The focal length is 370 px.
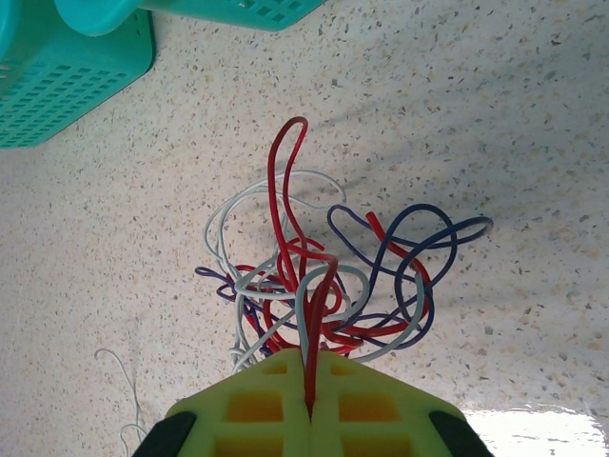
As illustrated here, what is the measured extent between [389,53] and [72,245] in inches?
12.50

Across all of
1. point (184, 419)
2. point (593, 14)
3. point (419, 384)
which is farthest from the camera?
point (419, 384)

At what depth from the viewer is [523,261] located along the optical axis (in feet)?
0.507

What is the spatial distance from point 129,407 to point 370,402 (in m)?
0.295

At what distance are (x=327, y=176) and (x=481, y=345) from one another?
110mm

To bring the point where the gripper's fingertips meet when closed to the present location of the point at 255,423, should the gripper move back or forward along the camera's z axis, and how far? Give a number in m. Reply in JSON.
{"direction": "back", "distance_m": 0.033}

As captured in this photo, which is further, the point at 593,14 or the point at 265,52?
the point at 265,52

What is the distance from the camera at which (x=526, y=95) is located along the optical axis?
0.502 feet

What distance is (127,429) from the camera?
0.984 ft

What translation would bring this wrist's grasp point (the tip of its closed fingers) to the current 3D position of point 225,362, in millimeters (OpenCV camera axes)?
(-54, 50, 150)

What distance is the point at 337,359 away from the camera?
0.084 meters

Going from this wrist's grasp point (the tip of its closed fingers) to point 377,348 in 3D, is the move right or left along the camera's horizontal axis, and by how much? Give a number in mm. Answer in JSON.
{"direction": "right", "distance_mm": 35}

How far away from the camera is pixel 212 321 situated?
0.249 meters

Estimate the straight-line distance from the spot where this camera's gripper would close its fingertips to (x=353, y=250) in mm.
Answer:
106

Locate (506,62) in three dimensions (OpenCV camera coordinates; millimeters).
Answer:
(85, -72, 157)

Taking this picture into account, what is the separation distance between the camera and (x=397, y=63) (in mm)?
181

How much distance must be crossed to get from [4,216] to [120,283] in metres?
0.228

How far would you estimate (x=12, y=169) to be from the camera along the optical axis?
1.321 feet

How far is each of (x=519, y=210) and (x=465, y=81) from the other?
6.2cm

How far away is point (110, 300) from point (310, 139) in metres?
0.223

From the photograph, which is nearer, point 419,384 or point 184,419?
point 184,419

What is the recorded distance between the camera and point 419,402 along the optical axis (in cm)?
6.6

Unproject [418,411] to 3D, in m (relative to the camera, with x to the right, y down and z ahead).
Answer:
(0.019, 0.031, 0.063)

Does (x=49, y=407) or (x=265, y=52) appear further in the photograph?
(x=49, y=407)

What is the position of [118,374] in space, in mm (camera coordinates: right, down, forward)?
(-155, 118, 306)

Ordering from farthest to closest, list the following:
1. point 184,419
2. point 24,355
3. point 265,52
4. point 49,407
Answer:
point 24,355, point 49,407, point 265,52, point 184,419

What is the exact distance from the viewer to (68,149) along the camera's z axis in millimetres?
342
